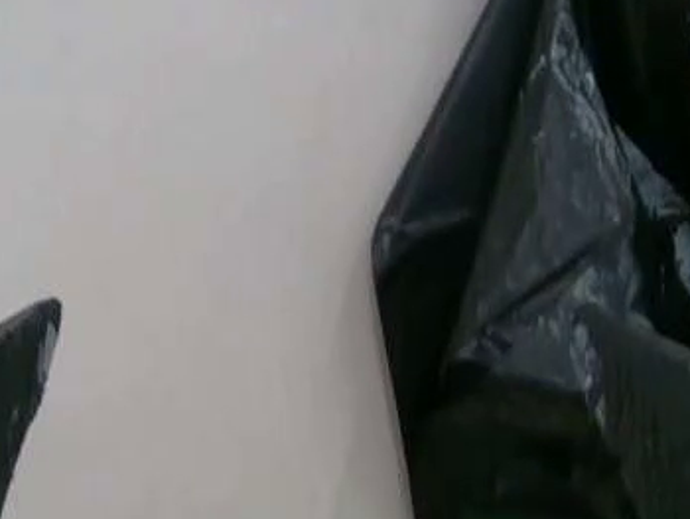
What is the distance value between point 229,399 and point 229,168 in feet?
0.350

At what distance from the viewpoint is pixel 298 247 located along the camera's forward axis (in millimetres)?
387

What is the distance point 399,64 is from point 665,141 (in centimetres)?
15.3

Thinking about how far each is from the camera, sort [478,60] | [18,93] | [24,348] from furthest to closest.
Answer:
[478,60] → [18,93] → [24,348]

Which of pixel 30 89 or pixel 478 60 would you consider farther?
pixel 478 60

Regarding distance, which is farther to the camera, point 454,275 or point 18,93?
point 454,275

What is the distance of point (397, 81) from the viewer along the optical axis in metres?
0.391

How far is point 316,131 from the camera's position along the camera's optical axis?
0.379 metres

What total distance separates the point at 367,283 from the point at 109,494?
0.188m

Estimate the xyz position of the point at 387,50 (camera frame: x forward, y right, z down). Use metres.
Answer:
(0.386, 0.024, -0.091)

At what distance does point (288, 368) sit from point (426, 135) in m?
0.135

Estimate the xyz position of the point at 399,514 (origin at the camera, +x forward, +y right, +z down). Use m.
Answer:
(0.447, 0.038, 0.134)

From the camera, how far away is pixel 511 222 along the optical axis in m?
0.375

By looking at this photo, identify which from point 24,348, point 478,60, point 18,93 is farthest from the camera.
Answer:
point 478,60

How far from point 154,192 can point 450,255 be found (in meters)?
0.177

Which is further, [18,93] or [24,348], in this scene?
[18,93]

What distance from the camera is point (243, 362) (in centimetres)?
38.7

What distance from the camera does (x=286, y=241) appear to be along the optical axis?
0.384m

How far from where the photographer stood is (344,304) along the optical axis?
0.405 metres

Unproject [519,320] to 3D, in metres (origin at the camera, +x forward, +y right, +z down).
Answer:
(0.372, 0.097, 0.027)

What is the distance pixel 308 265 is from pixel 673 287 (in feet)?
0.656

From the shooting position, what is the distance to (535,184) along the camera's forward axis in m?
0.374

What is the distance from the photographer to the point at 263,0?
35.5cm
